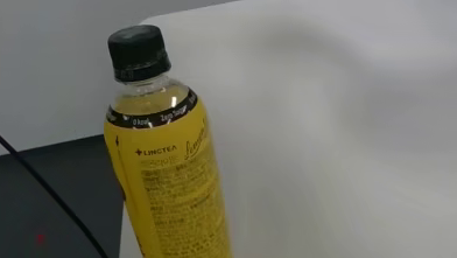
For a 38 millimetres opening, is the black cap narrow enough?
=> Yep
what is distance of the black cap to the camera
=> 237 millimetres
the depth at the bottle?
=> 251 millimetres
